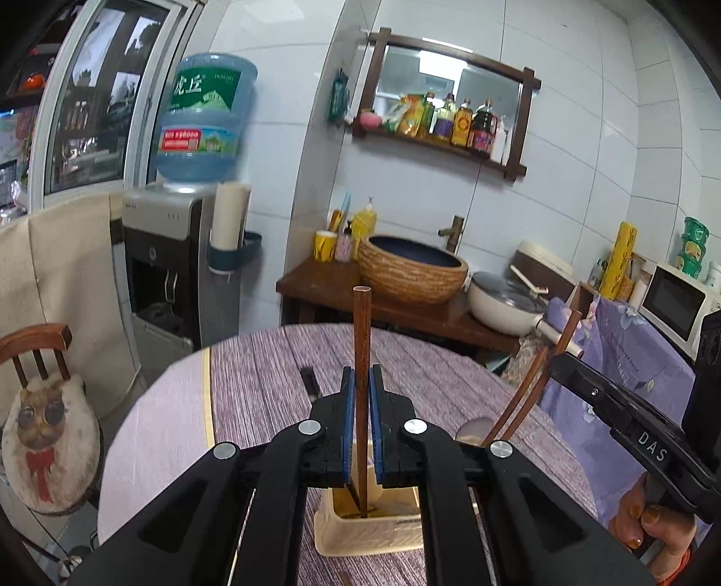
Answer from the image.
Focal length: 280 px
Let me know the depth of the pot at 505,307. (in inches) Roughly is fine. roughly 29 in
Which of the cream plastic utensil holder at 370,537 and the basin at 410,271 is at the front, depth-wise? the cream plastic utensil holder
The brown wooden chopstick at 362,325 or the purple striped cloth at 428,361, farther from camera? the purple striped cloth
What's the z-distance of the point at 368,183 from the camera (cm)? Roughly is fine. roughly 109 cm
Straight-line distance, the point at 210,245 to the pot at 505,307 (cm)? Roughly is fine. roughly 84 cm
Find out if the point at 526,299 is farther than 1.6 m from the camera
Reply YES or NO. NO
